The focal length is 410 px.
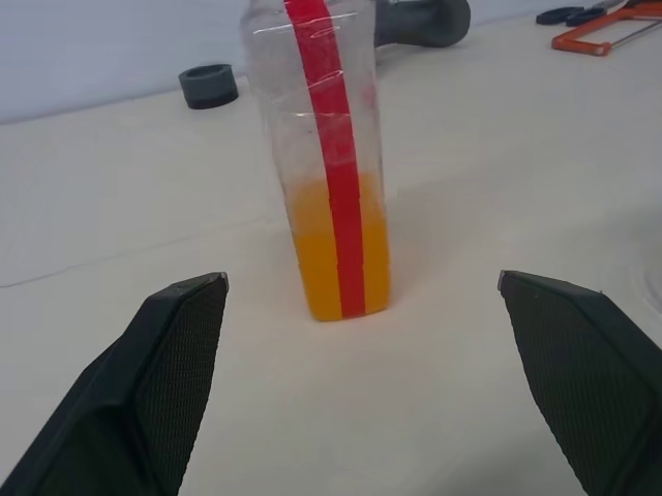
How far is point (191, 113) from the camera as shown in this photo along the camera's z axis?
0.47m

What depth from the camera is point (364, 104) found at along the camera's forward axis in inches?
5.77

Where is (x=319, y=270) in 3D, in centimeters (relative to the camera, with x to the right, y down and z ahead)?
(-0.5, 0.8, 18.1)

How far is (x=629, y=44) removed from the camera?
458 millimetres

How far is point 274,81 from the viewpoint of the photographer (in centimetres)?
14.0

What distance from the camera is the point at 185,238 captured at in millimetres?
271

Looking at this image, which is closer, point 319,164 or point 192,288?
point 192,288

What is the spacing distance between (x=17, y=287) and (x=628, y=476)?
0.31 meters

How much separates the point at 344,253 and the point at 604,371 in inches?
4.68

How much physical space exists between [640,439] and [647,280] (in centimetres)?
16.9

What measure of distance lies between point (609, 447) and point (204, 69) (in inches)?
21.02

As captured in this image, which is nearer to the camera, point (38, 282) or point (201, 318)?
point (201, 318)

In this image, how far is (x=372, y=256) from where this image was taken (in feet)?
0.59

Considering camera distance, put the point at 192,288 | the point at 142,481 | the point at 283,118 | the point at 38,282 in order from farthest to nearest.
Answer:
the point at 38,282
the point at 283,118
the point at 192,288
the point at 142,481

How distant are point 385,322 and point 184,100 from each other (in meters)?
0.44

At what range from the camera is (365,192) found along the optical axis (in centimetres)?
16.4

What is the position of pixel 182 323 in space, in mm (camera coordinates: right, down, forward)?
(-27, 13, 74)

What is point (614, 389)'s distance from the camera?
2.49 inches

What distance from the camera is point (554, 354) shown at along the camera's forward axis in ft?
0.26

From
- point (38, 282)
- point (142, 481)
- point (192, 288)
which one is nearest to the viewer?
point (142, 481)

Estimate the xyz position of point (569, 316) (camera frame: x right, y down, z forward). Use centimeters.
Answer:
(4.4, 1.2, 7.5)

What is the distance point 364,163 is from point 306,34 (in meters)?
0.05
